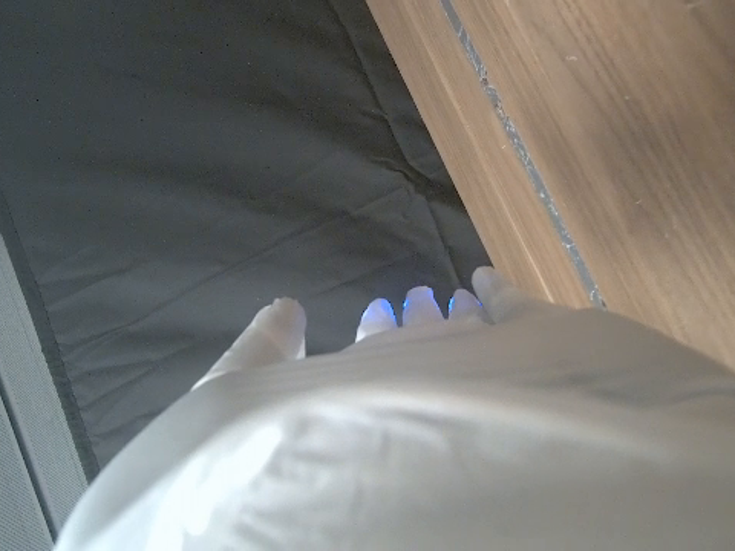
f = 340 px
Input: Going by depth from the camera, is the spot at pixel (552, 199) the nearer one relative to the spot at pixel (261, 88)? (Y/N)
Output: Y.
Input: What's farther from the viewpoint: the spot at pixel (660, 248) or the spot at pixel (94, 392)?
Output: The spot at pixel (94, 392).
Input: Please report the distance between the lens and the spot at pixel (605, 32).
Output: 16.0 cm.
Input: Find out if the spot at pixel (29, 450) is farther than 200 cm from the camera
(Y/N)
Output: N.
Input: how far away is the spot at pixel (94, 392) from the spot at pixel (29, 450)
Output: 90.0 cm.
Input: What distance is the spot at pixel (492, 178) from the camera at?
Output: 38.1 cm.
